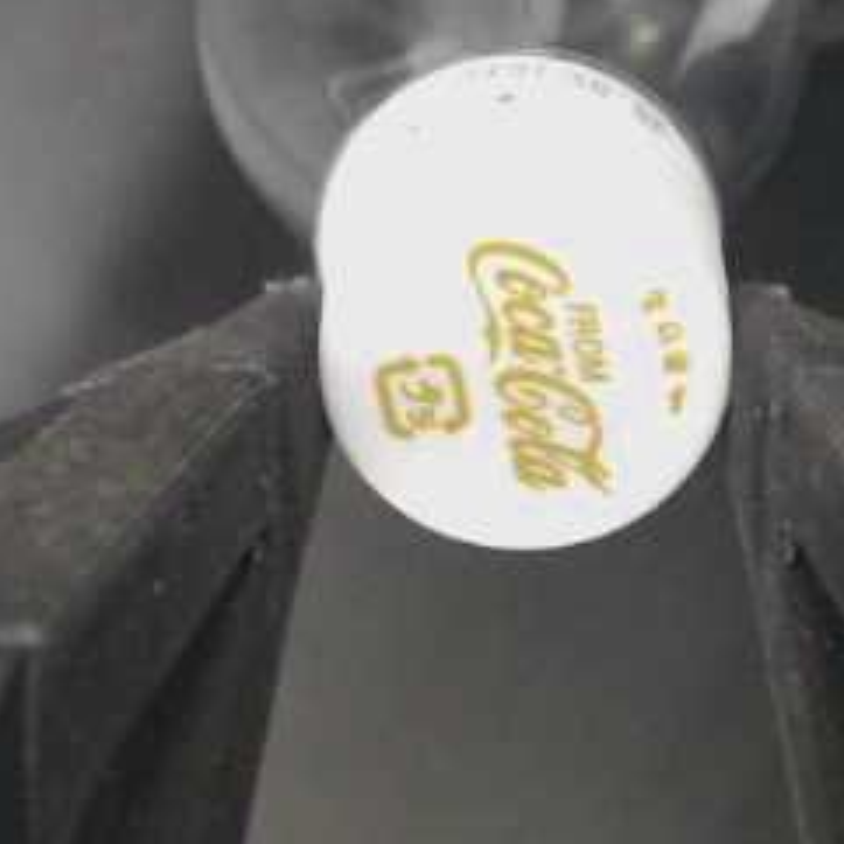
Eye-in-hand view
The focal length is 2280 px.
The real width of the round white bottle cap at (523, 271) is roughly 0.028 m.
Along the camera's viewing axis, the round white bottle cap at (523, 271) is 0.157 m out.
